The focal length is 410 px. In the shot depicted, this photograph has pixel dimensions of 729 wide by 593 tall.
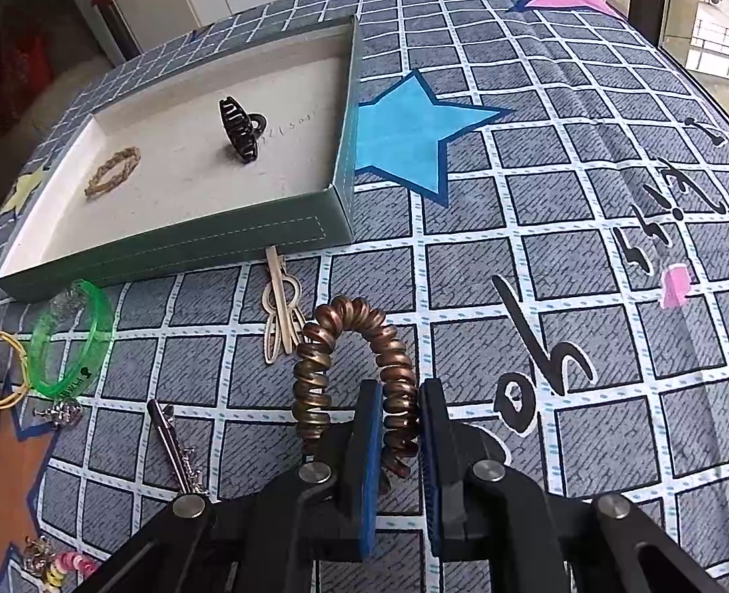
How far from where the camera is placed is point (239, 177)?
0.234 metres

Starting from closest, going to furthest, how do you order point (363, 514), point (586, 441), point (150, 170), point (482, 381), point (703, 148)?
point (363, 514), point (586, 441), point (482, 381), point (703, 148), point (150, 170)

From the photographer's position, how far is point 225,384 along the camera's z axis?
16.9 centimetres

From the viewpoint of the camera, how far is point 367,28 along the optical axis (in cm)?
32.4

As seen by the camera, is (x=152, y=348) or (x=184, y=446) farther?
(x=152, y=348)

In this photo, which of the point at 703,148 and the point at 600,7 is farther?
the point at 600,7

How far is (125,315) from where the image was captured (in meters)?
0.206

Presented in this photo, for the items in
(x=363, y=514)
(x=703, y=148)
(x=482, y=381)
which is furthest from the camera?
(x=703, y=148)

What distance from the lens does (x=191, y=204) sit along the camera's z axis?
234 mm

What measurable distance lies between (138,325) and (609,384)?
22.4 centimetres

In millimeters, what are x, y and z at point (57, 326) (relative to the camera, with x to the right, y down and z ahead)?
(-208, 21, 220)

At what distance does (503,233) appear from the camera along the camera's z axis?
17.4 centimetres

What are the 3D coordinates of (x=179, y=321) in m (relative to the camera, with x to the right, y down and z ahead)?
(-0.093, 0.013, 0.192)

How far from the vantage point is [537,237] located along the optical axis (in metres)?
0.168

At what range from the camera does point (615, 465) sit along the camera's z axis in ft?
0.376

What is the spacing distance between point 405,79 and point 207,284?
191mm

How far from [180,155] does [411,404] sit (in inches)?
10.04

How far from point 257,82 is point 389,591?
350 mm

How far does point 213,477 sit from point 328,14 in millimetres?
444

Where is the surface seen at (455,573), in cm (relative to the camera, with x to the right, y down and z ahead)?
(2.8, 9.2, 11.2)

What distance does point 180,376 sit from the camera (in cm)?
17.7

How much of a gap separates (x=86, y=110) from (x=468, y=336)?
600 mm

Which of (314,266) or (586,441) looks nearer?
(586,441)
